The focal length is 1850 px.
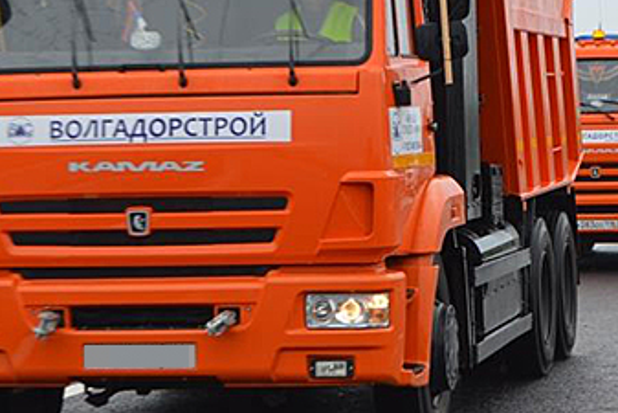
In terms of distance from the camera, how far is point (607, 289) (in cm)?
1883

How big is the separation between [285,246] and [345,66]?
82cm

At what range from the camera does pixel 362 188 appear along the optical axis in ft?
25.5

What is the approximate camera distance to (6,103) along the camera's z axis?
8.01 meters

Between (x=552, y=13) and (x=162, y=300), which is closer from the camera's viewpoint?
(x=162, y=300)

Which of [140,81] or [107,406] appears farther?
[107,406]

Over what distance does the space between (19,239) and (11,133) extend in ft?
1.49

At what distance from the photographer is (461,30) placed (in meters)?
8.48

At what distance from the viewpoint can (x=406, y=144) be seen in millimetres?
8218

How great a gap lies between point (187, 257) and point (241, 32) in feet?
3.34

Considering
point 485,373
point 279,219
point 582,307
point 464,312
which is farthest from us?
point 582,307

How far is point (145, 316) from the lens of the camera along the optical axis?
787cm

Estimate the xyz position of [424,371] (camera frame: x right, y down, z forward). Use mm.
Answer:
(510, 727, 8179)

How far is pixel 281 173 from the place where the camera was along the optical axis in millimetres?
7766

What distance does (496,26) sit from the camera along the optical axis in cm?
1078

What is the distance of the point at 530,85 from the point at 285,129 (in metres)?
4.30

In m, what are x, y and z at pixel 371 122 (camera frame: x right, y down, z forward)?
(0.26, -0.36, 7.81)

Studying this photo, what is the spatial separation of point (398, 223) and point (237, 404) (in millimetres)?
3014

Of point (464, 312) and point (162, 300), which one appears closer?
point (162, 300)

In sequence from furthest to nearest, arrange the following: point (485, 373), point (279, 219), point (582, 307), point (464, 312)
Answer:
point (582, 307), point (485, 373), point (464, 312), point (279, 219)

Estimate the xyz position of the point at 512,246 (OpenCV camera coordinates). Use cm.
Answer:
(119, 24, 1080)

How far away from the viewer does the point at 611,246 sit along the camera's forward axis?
2654 cm

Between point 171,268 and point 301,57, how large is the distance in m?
1.06
